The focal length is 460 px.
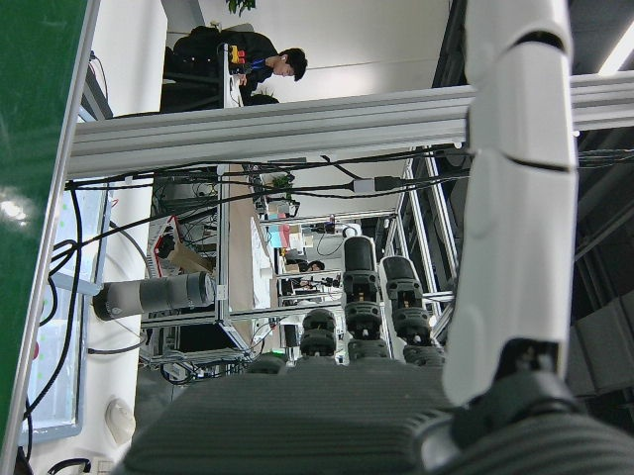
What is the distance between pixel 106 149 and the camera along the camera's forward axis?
1.678 ft

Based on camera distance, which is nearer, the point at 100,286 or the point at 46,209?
the point at 46,209

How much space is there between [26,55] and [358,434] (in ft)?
1.13

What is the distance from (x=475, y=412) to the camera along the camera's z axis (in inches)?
3.99

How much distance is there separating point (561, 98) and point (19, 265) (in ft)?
1.01

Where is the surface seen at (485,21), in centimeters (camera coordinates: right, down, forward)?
(4.1, -5.4, 11.2)

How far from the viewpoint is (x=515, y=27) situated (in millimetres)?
106

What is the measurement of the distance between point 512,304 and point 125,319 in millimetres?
1112

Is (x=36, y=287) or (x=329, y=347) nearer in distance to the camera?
(x=329, y=347)

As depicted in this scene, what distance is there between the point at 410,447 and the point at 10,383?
26.0cm

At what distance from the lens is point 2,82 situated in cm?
28.8

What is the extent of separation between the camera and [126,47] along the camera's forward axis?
126.6 cm

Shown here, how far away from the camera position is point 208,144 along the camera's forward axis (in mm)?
513

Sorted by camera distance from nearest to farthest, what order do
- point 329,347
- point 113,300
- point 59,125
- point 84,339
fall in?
1. point 329,347
2. point 59,125
3. point 84,339
4. point 113,300

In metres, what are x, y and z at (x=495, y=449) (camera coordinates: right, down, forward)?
(0.035, 0.041, 0.089)

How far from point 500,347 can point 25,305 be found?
11.58 inches

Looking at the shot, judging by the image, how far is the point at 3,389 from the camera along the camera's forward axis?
10.26 inches

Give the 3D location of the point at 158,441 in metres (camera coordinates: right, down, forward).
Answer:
(-0.037, 0.047, 0.107)

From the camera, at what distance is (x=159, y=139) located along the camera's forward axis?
51.4 cm

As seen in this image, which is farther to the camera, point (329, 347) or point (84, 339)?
point (84, 339)

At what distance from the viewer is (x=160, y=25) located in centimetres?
160.4

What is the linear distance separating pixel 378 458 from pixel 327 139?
0.44 m

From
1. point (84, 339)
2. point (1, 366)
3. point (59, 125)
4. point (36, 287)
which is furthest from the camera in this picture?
point (84, 339)
